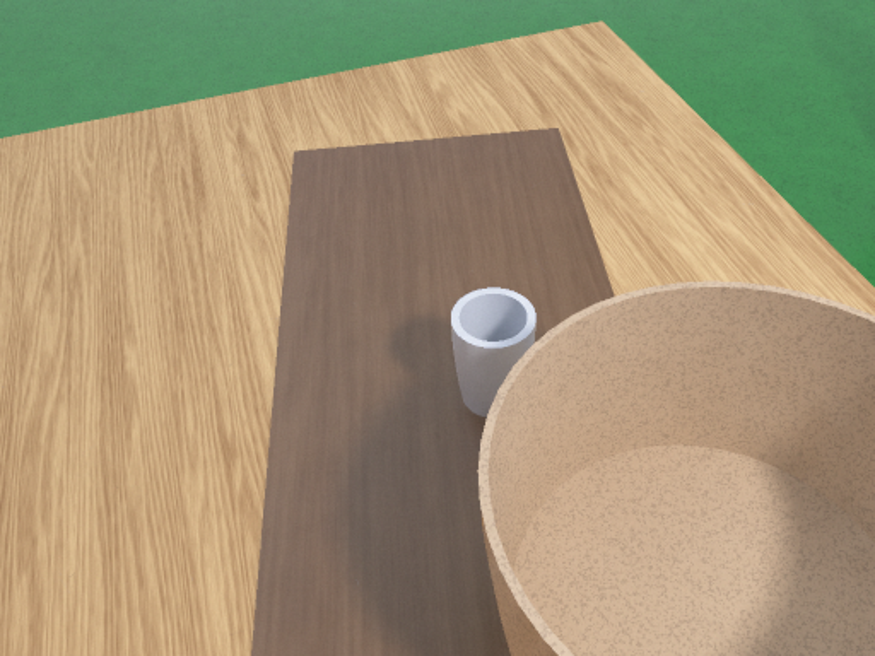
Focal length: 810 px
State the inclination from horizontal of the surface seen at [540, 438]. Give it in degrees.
84°
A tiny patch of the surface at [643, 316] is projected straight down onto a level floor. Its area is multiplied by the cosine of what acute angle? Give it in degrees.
87°
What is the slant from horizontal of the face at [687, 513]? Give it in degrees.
0°
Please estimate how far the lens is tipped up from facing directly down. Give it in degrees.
44°
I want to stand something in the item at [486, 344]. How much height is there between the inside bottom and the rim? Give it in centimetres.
6.2 cm
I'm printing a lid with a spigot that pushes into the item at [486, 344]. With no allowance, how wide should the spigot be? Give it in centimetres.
3.8 cm
